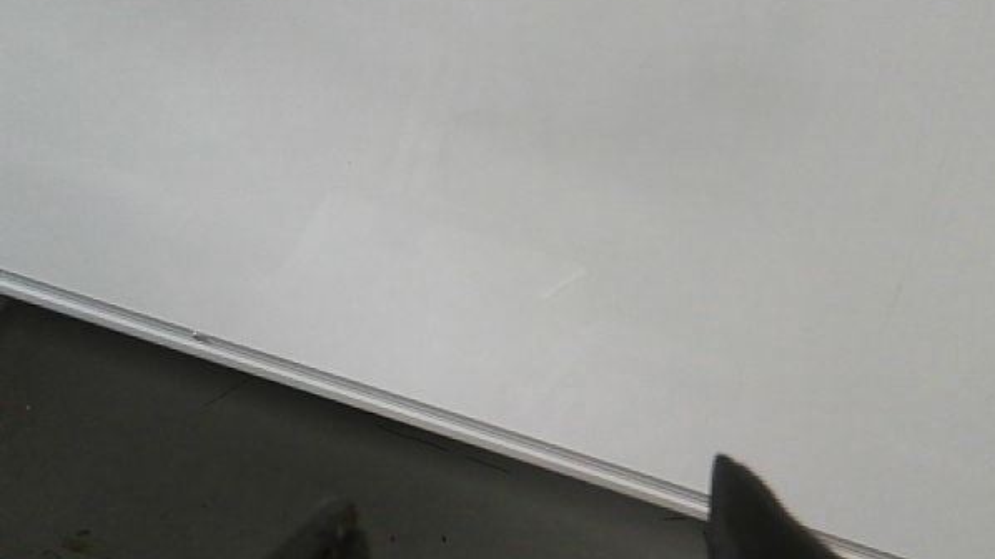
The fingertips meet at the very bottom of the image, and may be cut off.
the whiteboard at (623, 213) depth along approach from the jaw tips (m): 0.28
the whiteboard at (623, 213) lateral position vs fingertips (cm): 4 to the right
